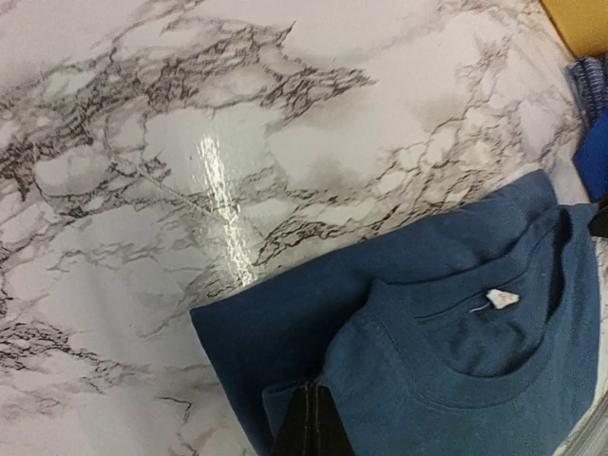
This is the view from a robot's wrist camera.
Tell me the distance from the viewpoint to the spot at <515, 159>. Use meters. 0.203 m
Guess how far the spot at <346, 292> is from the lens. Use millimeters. 141 mm
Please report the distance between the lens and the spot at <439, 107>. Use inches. 7.2 in
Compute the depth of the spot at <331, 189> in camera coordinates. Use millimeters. 153 mm
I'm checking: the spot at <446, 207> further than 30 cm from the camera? No
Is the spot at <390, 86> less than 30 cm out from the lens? Yes
